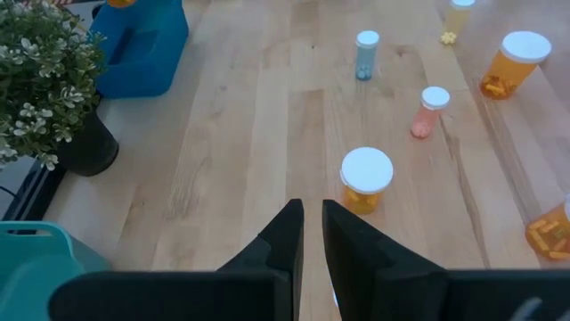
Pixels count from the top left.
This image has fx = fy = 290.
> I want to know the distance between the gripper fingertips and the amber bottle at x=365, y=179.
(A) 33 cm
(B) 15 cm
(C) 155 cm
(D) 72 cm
(B) 15 cm
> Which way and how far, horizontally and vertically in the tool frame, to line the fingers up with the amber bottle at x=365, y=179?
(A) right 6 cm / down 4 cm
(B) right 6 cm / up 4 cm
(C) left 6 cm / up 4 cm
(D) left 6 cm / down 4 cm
(A) right 6 cm / down 4 cm
